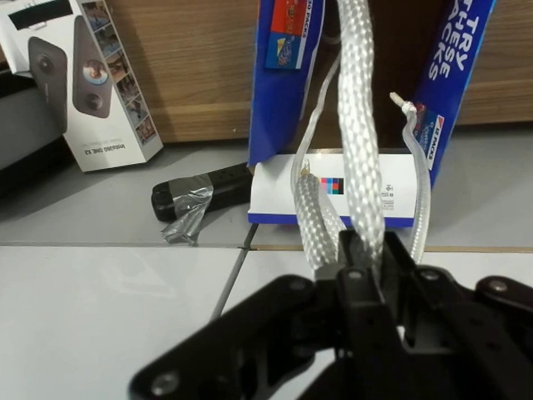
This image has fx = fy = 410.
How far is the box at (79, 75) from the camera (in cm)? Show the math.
Real span: about 12.7 cm
Endpoints: (40, 91), (126, 56)
Span in the image = sqrt((126 - 40)^2 + (91 - 56)^2) = 93 px
Depth = focal length * real span / span in the image = 410 * 12.7 / 93 = 56.0 cm
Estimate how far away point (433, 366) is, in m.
0.091
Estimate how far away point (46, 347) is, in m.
0.327
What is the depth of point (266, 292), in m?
0.117
